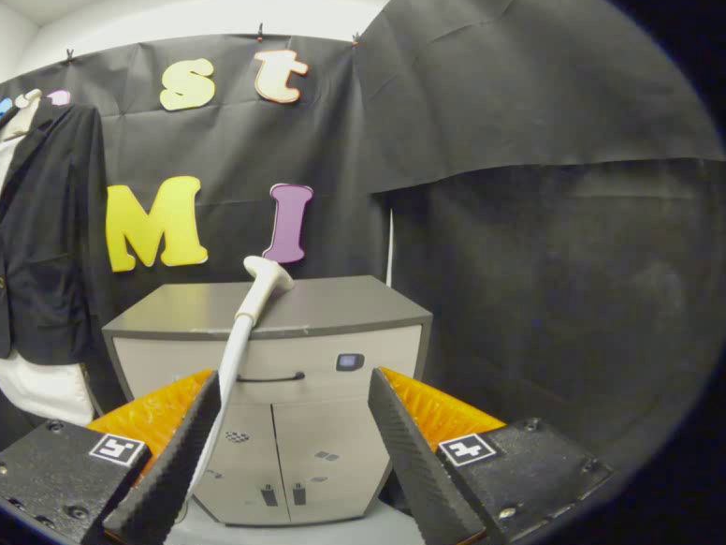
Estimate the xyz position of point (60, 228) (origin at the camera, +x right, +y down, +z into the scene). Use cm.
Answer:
(-53.9, -8.6, 32.9)

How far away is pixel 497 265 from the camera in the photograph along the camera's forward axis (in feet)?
1.922

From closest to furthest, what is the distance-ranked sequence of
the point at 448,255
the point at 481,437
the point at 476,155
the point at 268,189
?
the point at 481,437, the point at 476,155, the point at 448,255, the point at 268,189

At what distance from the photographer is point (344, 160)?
0.917 m

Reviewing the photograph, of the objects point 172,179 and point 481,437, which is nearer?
point 481,437

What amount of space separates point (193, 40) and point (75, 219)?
940mm

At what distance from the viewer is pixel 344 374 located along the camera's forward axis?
458 mm

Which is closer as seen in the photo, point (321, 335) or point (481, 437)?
point (481, 437)

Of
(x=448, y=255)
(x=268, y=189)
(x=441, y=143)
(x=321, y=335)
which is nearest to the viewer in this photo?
(x=321, y=335)

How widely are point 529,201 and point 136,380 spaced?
2.526 ft

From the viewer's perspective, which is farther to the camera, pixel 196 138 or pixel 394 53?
pixel 196 138

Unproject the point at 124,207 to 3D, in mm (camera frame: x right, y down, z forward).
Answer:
(-749, -235, 719)

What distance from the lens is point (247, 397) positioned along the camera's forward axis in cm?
42.5

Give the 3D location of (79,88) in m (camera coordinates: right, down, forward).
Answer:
(-1.041, -0.829, 0.515)

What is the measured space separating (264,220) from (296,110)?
442mm

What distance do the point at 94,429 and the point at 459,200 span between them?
725 mm

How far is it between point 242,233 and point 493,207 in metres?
0.714

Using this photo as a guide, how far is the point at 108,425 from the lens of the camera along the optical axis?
6.4 cm

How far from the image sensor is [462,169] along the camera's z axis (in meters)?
0.560

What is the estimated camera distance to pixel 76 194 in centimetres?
34.9

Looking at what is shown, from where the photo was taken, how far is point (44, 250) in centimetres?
30.5

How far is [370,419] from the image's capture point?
0.498 metres

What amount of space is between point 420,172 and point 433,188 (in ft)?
0.196
